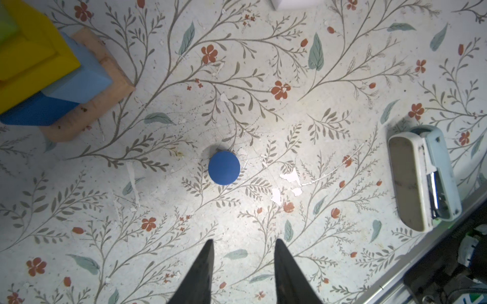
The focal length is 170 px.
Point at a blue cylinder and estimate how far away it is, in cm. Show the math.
Pixel: (224, 167)
Edges: (221, 185), (227, 150)
Size in pixels = sqrt((227 - 221)**2 + (185 - 150)**2) = 36 px
True size ~ 3.1 cm
Depth = focal length * true size / size in pixels = 170 * 3.1 / 36 = 14.6 cm
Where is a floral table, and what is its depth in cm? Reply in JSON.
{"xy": [342, 78], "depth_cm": 18.0}
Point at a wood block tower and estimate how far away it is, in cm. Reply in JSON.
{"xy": [52, 73], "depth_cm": 10.0}
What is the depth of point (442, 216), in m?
0.189
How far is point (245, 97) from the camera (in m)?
0.169
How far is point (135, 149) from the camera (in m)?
0.160
